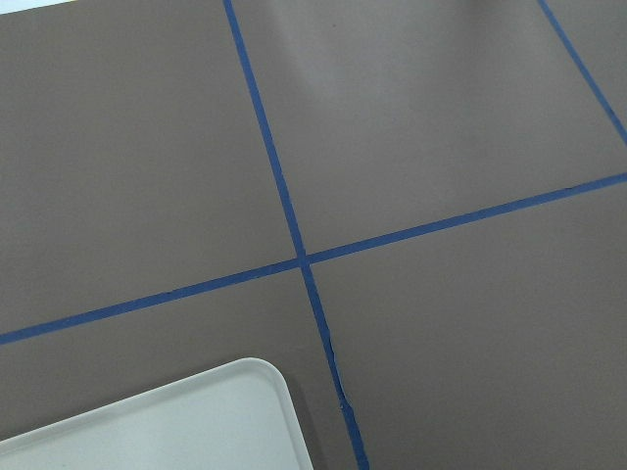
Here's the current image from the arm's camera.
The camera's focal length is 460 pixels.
the surface at (282,109) distance from lens	19.0 in
estimated depth of the surface at (143,169)	18.1 in
more distant of the surface at (265,146) / the surface at (163,442)	the surface at (265,146)
depth of the surface at (542,48)	20.1 in
camera range to the surface at (43,104)	18.9 in
measured distance the surface at (143,169) to the surface at (542,48)	17.9 in
